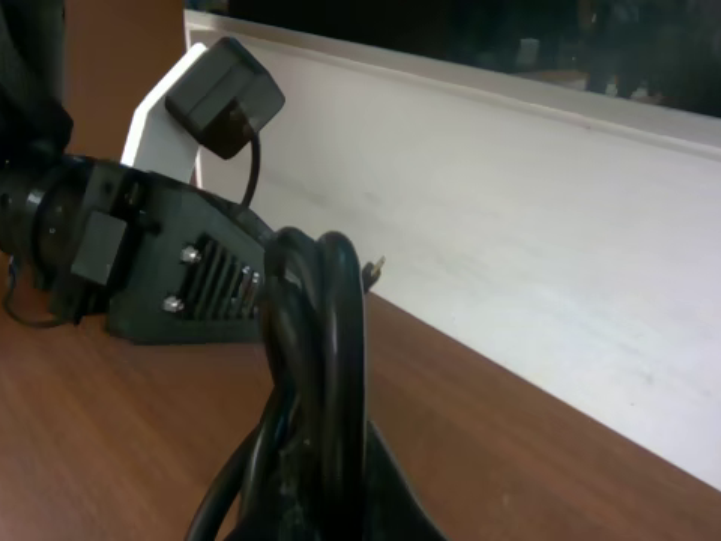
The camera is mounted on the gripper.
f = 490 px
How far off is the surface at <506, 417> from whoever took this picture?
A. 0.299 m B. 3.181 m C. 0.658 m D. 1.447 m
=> C
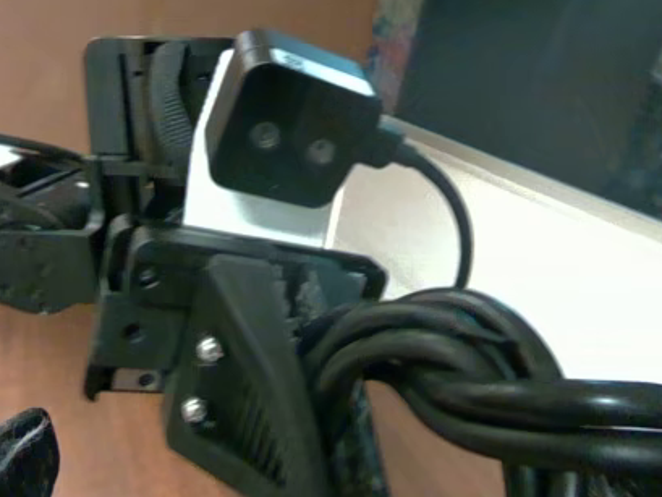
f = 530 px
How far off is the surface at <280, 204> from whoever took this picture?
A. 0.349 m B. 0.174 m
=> B
